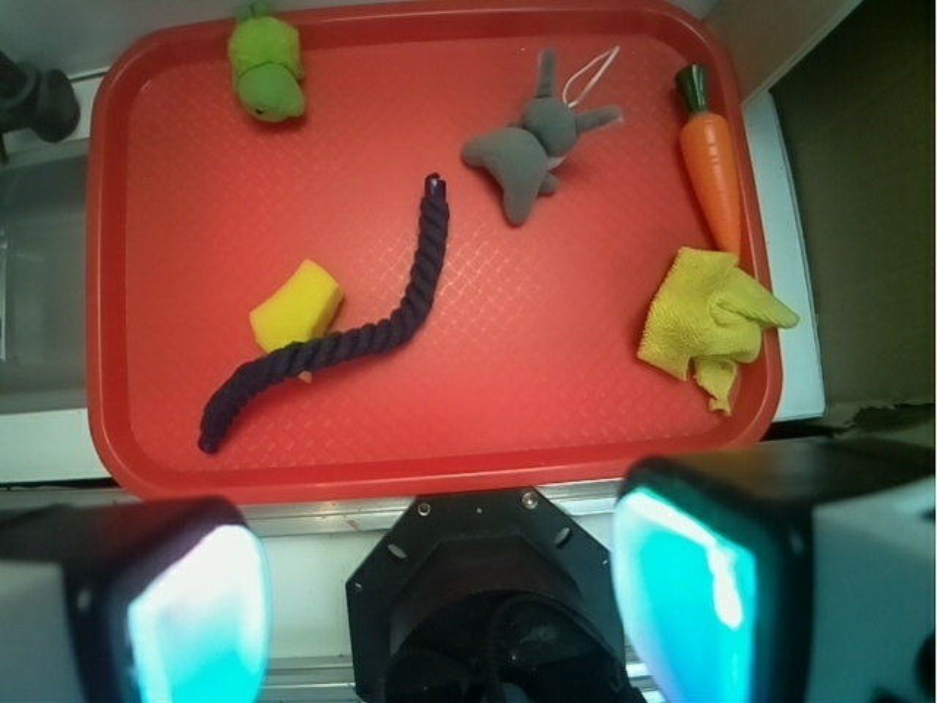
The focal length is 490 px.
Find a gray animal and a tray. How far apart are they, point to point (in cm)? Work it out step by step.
Gray animal: at (519, 154), depth ≈ 26.9 cm
Tray: at (521, 387), depth ≈ 28.8 cm
Offset across the image ≈ 13.2 cm
Depth offset = 28.8 - 26.9 = 1.9 cm
Straight-line distance = √(offset across the image² + depth offset²) = √(13.2² + 1.9²) = 13.3 cm
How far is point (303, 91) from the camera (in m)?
0.30
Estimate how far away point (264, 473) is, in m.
0.28
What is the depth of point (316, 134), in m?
0.30
